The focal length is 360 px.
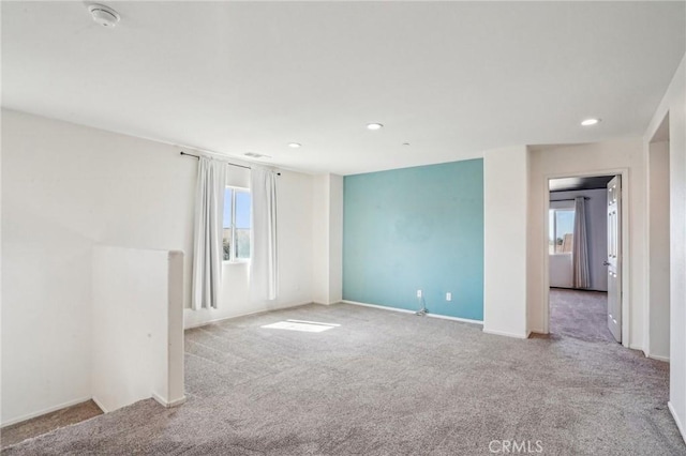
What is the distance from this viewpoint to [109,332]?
11.5 ft

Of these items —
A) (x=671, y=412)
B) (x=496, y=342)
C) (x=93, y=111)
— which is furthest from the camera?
(x=496, y=342)

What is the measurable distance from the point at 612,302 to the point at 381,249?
3.32 meters

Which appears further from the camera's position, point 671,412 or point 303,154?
point 303,154

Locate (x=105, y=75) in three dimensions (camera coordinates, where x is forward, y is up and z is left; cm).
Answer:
(256, 109, 169)

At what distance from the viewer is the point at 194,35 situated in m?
2.04

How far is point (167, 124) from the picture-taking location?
3.74 metres

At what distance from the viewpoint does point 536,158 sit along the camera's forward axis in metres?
4.77

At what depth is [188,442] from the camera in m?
2.19

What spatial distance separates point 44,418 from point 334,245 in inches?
175

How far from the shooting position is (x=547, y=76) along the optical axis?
2.51 metres

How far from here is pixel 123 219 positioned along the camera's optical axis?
413 centimetres

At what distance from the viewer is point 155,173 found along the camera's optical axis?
4473mm

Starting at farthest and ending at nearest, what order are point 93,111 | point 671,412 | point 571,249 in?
1. point 571,249
2. point 93,111
3. point 671,412

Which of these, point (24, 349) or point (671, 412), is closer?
point (671, 412)

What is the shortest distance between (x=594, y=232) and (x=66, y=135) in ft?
33.4

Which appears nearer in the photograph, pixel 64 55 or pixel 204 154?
pixel 64 55

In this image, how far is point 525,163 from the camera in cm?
446

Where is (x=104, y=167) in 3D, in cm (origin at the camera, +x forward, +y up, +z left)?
(398, 67, 263)

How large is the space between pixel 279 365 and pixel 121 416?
4.51ft

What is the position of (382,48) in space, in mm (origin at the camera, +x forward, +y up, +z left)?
(2150, 1072, -234)

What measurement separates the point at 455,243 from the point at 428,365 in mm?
2418

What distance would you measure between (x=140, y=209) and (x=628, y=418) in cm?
501
